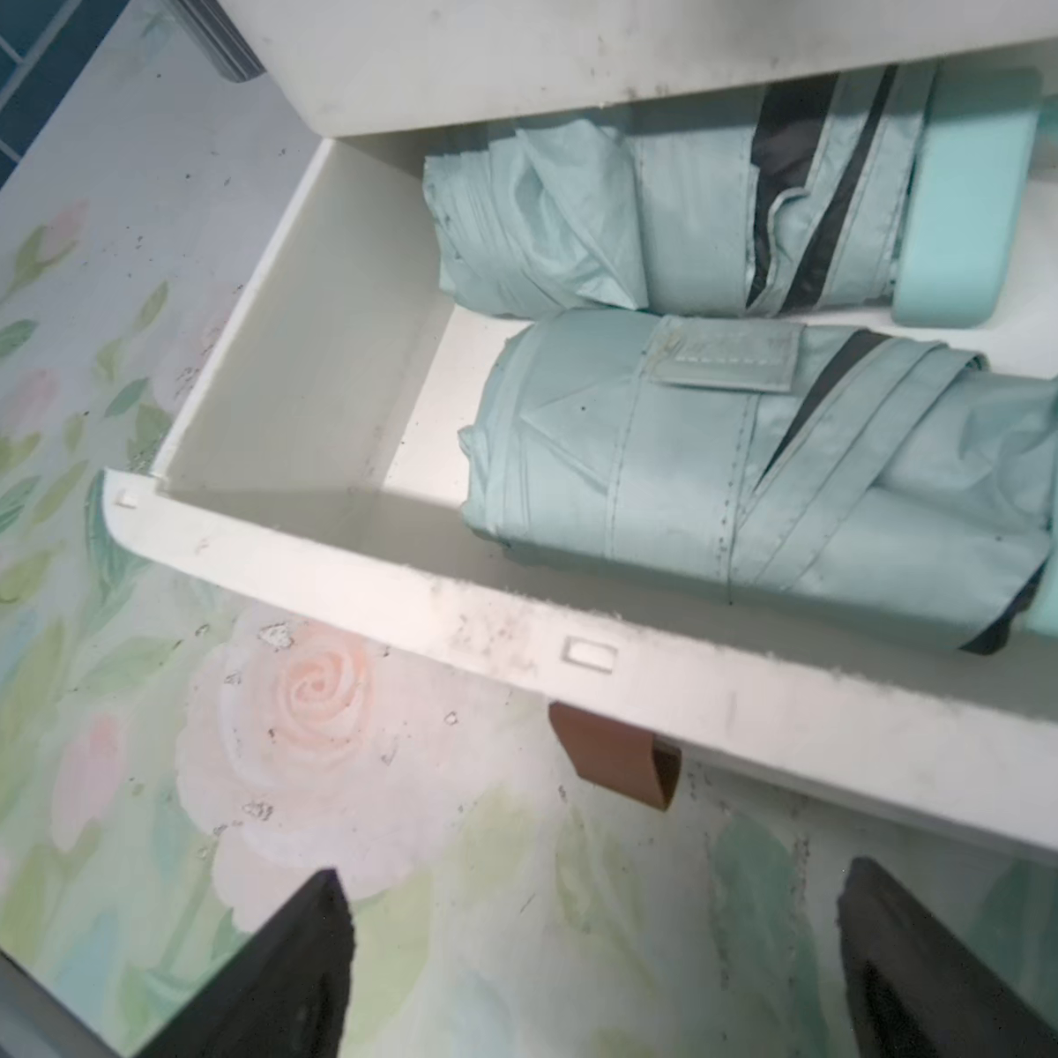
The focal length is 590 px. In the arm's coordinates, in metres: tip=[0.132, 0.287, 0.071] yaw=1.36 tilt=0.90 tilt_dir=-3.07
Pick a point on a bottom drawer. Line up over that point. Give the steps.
Bottom drawer: pixel (640, 681)
Spot straight below the gripper: (664, 861)
Gap right in the picture ≈ 0.015 m, ignoring height (the point only appears left of the landing spot because of the viewpoint)
Gap up in the picture ≈ 0.027 m
Picture right, in the arm's axes = (cos(yaw), sin(yaw)) = (cos(1.36), sin(1.36)) = (0.209, 0.978)
Picture up, in the arm's axes = (-sin(yaw), cos(yaw)) = (-0.978, 0.209)
Move = gap right · picture right + gap up · picture up = 0.015 · (0.209, 0.978) + 0.027 · (-0.978, 0.209) = (-0.023, 0.020) m
New position = tip + move = (0.132, 0.287) + (-0.023, 0.020) = (0.109, 0.307) m
Distance to move = √((-0.023)² + 0.020²) = 0.030 m
Lined up before the move (within 0.02 m)? 0.030 ≥ 0.02, so no
